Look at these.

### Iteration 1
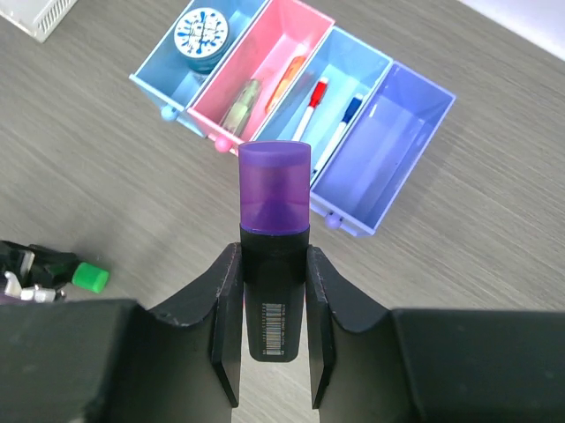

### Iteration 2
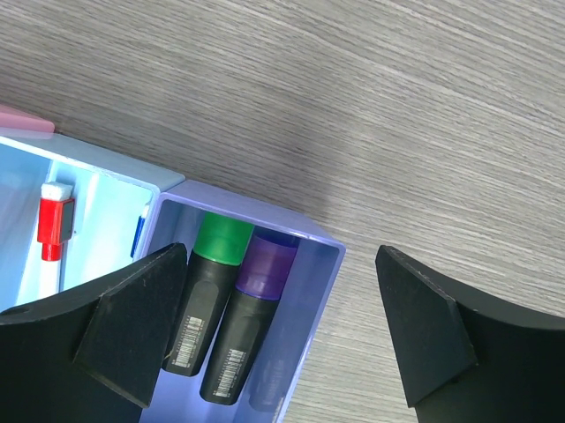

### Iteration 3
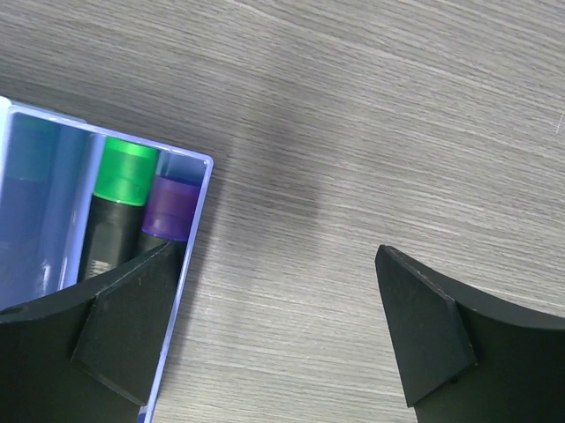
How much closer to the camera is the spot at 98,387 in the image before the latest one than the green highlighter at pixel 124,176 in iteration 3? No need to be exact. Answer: 88 mm
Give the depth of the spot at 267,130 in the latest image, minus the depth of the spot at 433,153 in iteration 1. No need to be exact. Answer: -204 mm
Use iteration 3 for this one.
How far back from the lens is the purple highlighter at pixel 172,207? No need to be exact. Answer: 174 mm
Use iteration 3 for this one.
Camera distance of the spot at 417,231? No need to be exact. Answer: 227 mm
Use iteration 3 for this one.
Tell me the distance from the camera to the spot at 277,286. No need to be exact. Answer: 222 mm
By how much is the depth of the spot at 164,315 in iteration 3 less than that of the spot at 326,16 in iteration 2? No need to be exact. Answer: 60 mm
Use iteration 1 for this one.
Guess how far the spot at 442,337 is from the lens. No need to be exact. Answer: 32 mm
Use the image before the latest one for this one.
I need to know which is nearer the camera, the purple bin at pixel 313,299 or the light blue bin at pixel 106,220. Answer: the purple bin
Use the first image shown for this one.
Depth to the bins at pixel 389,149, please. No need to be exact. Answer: 410 mm
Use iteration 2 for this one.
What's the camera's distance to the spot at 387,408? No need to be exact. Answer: 233 mm
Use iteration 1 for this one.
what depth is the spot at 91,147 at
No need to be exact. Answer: 431 mm
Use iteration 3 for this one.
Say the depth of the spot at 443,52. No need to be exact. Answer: 210 mm
